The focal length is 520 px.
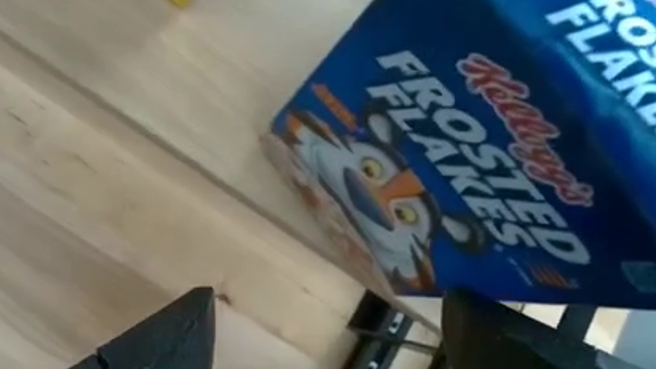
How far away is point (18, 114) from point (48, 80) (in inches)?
1.08

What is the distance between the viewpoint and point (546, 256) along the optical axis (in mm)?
105

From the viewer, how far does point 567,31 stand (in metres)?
0.079

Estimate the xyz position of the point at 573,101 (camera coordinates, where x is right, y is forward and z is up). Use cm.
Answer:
(3.6, 7.9, 1.2)

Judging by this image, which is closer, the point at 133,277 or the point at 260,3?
the point at 260,3

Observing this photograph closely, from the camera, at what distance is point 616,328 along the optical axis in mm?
396

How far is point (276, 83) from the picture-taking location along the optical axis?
0.640ft

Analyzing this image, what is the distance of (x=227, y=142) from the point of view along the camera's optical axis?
0.186 meters

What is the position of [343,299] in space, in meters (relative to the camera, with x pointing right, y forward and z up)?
(0.010, 0.346, -0.078)

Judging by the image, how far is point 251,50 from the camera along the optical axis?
0.194 meters

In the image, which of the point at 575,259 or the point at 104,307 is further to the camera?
the point at 104,307

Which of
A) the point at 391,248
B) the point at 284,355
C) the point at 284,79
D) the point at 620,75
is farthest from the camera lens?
the point at 284,355

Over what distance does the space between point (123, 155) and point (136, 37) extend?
0.490 feet

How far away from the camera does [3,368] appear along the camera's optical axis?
0.270m

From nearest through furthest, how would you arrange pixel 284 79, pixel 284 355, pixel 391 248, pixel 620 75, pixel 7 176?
pixel 620 75
pixel 391 248
pixel 284 79
pixel 7 176
pixel 284 355

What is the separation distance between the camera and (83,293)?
0.955ft

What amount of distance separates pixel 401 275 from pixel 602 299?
0.071 metres

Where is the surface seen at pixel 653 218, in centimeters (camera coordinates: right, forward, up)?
(4.9, 8.1, -0.5)

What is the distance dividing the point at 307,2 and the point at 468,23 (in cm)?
13.3

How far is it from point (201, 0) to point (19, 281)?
0.659ft

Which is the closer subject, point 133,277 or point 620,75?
point 620,75

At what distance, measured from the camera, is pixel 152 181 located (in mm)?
317

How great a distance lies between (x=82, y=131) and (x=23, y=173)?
0.042 metres
